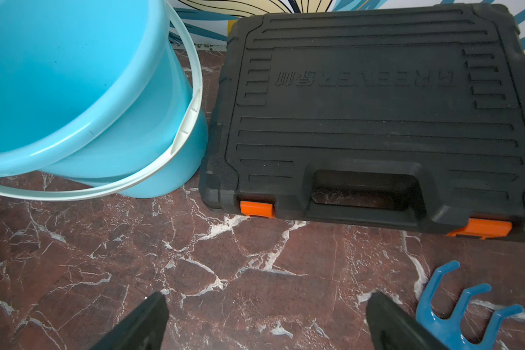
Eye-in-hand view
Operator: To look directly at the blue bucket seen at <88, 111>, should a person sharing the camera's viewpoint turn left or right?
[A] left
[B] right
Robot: A
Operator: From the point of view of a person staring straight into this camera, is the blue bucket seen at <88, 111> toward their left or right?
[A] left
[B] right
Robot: B
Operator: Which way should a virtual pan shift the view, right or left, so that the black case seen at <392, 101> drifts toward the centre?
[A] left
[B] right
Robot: B
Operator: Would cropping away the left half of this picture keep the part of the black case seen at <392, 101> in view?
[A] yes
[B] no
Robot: A
